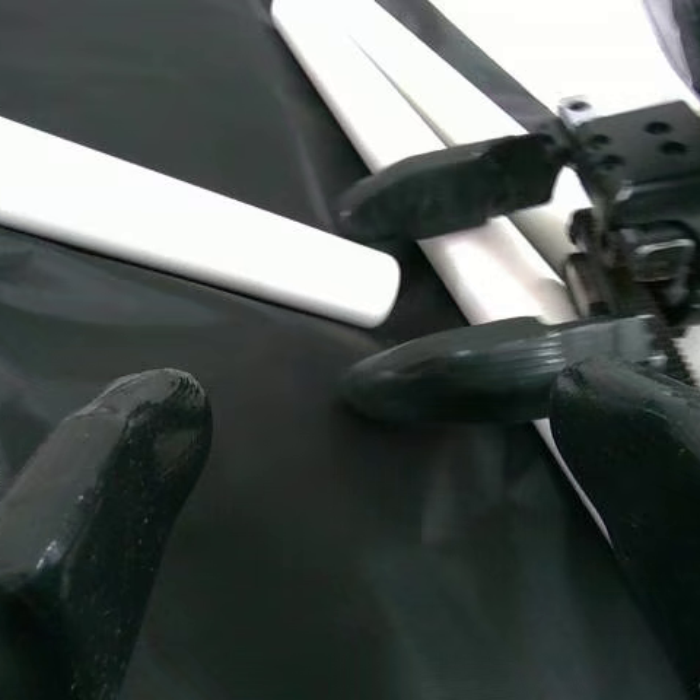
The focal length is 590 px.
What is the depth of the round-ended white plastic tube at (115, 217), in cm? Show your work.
Real size: about 2.4 cm
Edge pixels: (103, 253), (135, 165)
Apparent size = sqrt((135 - 103)^2 + (253 - 165)^2) = 94 px
Distance from the camera = focal length * real size / apparent size = 590 * 2.4 / 94 = 15.1 cm
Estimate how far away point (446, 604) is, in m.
0.142
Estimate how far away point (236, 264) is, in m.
0.163
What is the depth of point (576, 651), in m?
0.146
